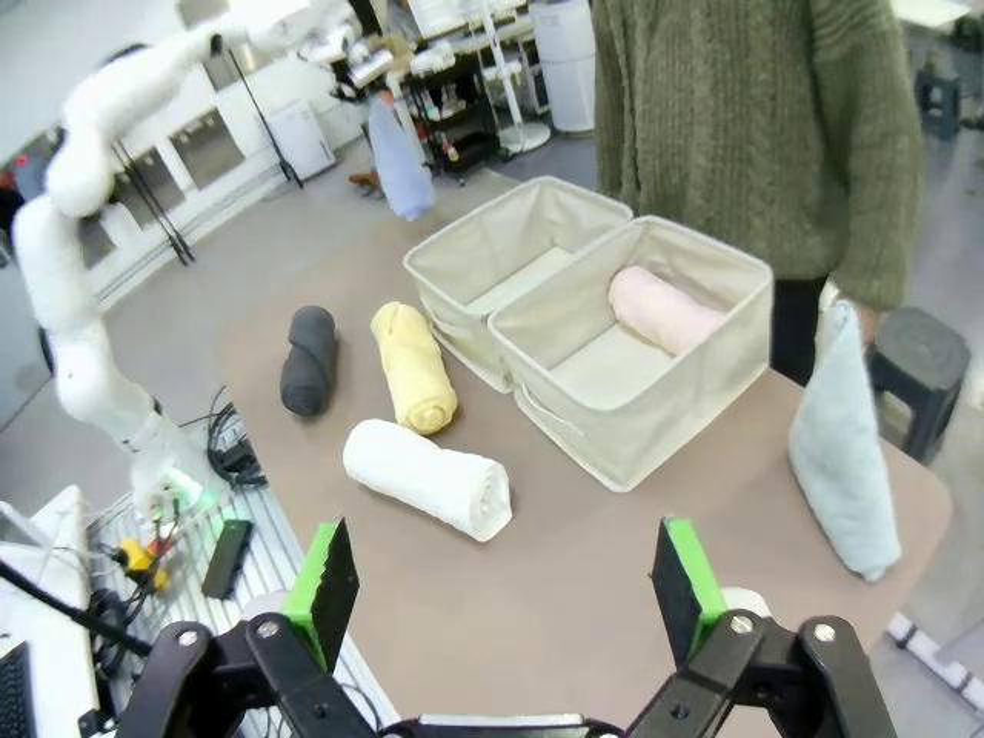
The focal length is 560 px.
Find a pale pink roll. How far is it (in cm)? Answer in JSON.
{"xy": [651, 306], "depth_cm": 69.3}
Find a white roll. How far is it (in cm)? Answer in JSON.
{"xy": [458, 488], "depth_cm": 57.6}
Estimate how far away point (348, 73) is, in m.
0.83
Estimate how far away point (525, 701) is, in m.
0.48
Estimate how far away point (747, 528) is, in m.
0.53
